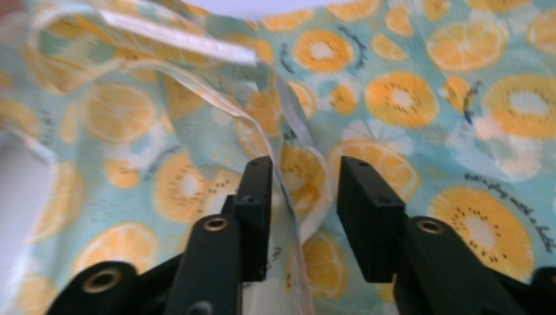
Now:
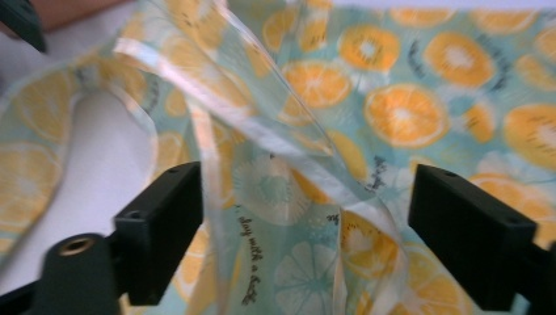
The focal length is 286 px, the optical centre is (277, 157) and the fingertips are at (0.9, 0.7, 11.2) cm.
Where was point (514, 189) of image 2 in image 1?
[374, 149]
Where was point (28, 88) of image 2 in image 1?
out of view
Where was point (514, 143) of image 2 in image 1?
[372, 110]
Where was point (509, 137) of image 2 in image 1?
[368, 105]
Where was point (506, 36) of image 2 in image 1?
[360, 21]
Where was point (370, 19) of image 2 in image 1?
[246, 27]
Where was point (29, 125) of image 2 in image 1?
out of view
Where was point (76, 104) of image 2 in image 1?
out of view
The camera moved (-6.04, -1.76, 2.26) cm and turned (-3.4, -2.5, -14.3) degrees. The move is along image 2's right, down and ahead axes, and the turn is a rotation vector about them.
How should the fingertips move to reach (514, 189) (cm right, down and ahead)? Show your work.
Same point in image 1: (374, 149)
Lens distortion: small
Corrected for the turn = (374, 149) rotated by (3.4, 2.5, 14.3) degrees = (389, 158)
Parallax in x = 389 - 514 = -125 px
Pixels from centre = 389 - 277 = 112 px
Depth = (focal length * move right - pixels from centre * move ahead) / parallax = (286 * (-6.04) - 112 * 2.26) / (-125) = (-1727.44 - 253.12) / (-125) = -1980.56 / (-125) = 15.8 cm
Right of the camera ~ 13.3 cm
Down from the camera ~ 1.8 cm
Offset = (right, down, depth) - fingertips = (13.3, 1.8, 15.8) - (0.9, 0.7, 11.2) = (12.4, 1.1, 4.6) cm
Between the fingers? no
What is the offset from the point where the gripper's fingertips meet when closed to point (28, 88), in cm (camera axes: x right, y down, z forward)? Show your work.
Same point in image 1: out of view, so can't triangulate
Depth by eye ~ 17.9 cm
Right of the camera ~ -15.8 cm
Down from the camera ~ -4.3 cm
Offset = (right, down, depth) - fingertips = (-15.8, -4.3, 17.9) - (0.9, 0.7, 11.2) = (-16.7, -5.0, 6.7) cm
Between the fingers? no
